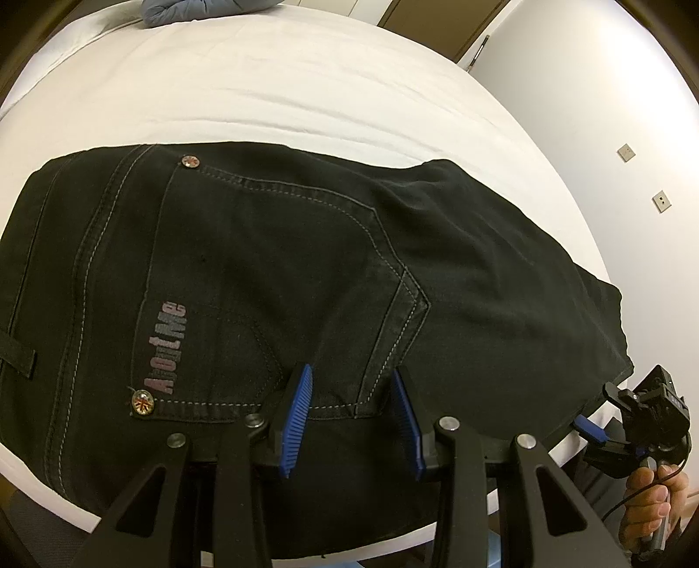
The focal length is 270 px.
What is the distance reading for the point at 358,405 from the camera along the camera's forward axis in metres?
0.130

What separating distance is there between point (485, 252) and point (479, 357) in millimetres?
79

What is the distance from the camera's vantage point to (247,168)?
15.3 centimetres

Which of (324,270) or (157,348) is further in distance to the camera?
(324,270)

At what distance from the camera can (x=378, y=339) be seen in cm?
14.4

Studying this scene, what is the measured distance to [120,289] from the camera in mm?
99

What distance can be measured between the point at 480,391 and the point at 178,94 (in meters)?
0.359

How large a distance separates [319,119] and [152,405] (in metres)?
0.245

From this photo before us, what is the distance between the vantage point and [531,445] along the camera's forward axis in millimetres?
64

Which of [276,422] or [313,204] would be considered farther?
[313,204]

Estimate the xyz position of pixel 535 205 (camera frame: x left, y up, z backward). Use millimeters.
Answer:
(-275, 130, -303)

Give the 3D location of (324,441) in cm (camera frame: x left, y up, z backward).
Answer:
(1.0, -7.0, -11.6)

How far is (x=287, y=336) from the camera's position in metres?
0.130

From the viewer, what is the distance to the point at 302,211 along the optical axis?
153 mm

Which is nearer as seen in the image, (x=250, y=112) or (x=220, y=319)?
(x=220, y=319)

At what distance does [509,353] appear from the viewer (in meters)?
0.176

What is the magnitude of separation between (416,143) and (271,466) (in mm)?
290

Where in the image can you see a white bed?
[262,88]
